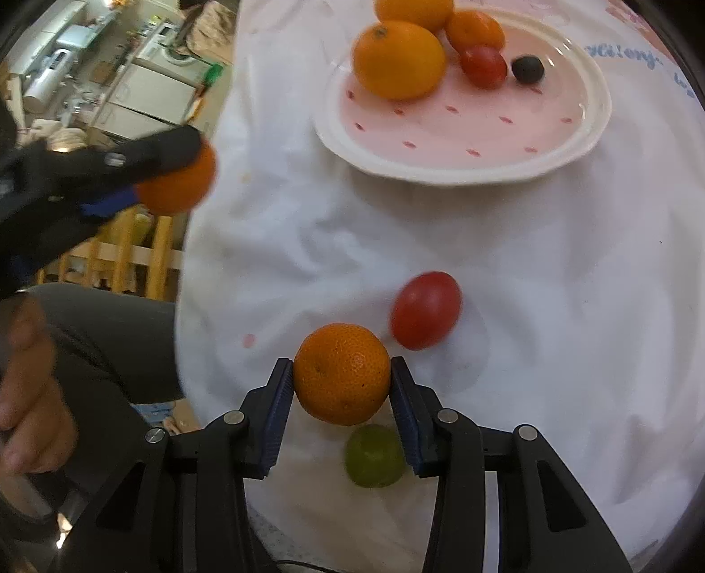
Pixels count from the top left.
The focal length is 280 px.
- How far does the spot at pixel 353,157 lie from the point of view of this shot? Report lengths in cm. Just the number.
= 13.8
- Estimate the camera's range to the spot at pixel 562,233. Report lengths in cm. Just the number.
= 10.3
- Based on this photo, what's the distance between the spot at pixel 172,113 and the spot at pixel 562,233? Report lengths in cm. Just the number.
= 269.6
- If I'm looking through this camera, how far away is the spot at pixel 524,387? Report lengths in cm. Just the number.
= 9.9
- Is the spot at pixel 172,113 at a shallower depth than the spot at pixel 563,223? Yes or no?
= No
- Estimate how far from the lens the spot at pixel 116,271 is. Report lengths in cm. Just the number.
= 107.9
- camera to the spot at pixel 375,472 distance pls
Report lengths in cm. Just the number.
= 10.5
